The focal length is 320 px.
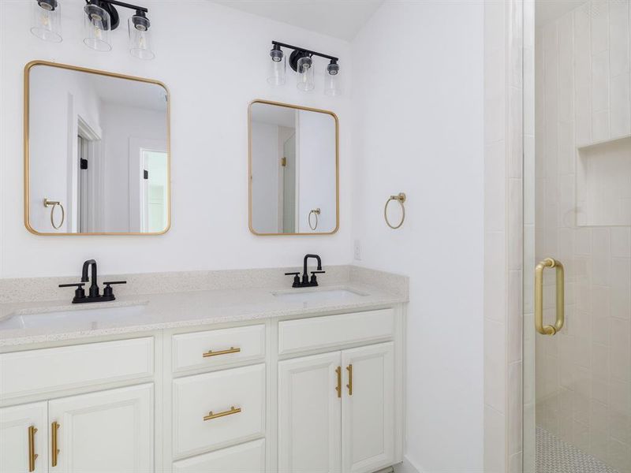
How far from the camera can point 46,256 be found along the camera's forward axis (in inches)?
60.7

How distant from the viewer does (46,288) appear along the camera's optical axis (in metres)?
1.53

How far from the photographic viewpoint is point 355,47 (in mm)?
2150

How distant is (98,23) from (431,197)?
5.80ft

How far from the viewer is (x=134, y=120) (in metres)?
1.70

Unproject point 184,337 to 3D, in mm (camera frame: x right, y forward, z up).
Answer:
(-507, 1249, -391)

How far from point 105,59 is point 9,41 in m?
0.38

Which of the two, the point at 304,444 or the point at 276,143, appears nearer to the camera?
the point at 304,444

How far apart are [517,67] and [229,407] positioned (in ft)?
5.55

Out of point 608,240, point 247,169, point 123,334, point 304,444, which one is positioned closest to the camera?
point 608,240

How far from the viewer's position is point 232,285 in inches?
74.2

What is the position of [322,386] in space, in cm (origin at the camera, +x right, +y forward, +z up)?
(3, 148, -69)

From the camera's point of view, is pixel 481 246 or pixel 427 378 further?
pixel 427 378

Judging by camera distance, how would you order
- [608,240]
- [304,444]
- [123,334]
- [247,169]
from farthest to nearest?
[247,169], [304,444], [123,334], [608,240]

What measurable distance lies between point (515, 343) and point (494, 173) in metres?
0.62

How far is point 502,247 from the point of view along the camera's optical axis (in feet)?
3.79

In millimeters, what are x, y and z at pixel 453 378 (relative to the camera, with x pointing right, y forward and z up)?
(593, 1378, -610)

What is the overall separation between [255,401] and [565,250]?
51.2 inches

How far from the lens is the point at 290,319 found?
4.65 ft

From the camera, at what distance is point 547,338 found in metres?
1.11

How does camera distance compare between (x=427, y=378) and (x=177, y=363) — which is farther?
(x=427, y=378)

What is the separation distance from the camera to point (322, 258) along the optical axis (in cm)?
212

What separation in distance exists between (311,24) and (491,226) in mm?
1693
